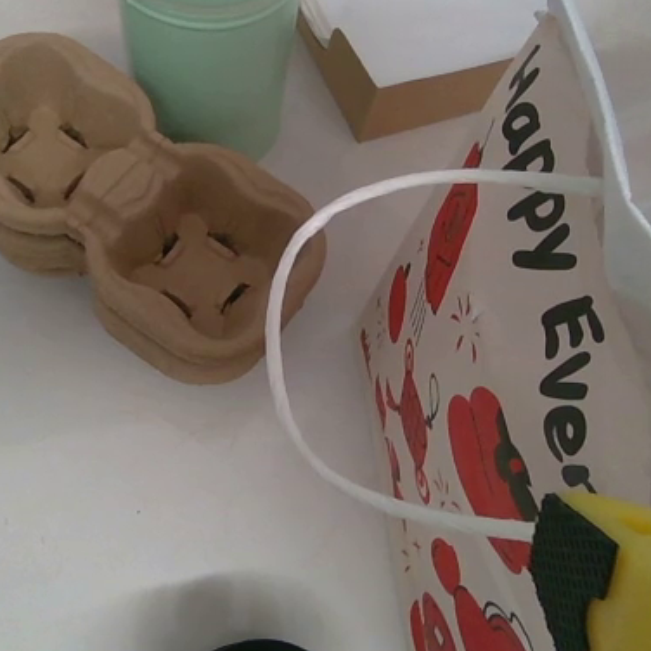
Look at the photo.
### Do I correct left or right to get aligned with the bag at pixel x=508, y=380?
Right

### How far forward of the tool tip is the bag at pixel x=508, y=380, along the tool axis?
89 millimeters

